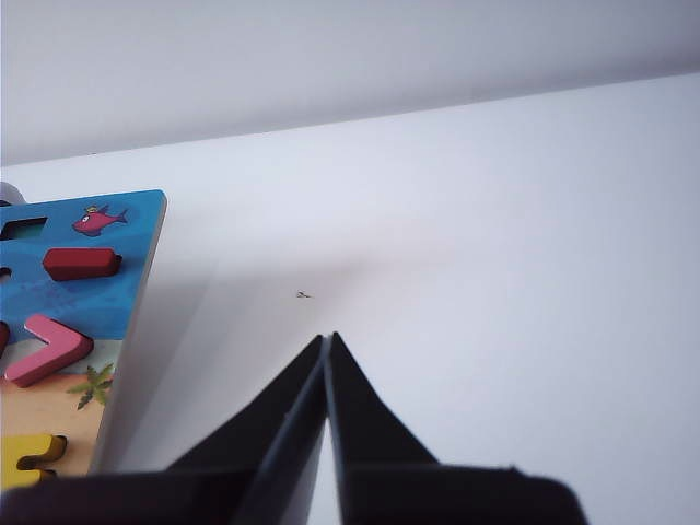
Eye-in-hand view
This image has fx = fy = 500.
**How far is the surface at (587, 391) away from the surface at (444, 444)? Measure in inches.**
Roughly 2.6 inches

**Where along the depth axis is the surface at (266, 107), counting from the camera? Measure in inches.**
Roughly 21.7 inches

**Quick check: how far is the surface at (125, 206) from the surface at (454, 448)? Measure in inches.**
Roughly 8.4 inches

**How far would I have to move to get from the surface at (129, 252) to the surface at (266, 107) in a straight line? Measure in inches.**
Roughly 13.2 inches

